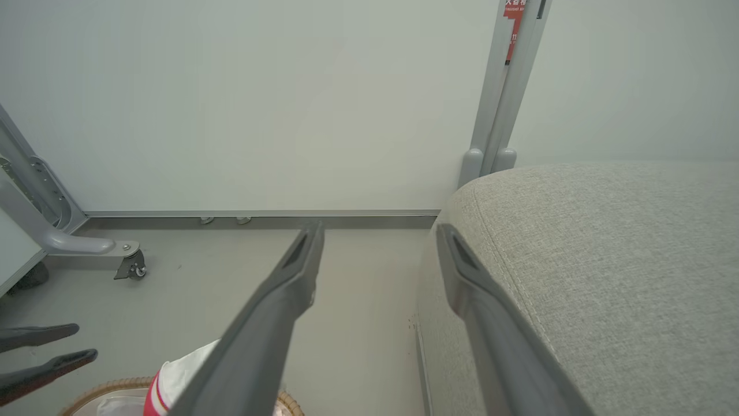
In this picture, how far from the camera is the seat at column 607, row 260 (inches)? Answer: Somewhere near 7.8 inches.
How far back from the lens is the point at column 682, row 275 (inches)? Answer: Somewhere near 7.0 inches.
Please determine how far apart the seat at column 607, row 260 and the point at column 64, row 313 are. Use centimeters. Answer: They're about 90.9 centimeters apart.
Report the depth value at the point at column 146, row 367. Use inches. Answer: Approximately 18.8 inches.
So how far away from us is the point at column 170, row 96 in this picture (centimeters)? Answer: Approximately 52.2 centimeters.
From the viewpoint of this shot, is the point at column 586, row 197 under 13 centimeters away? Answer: No.
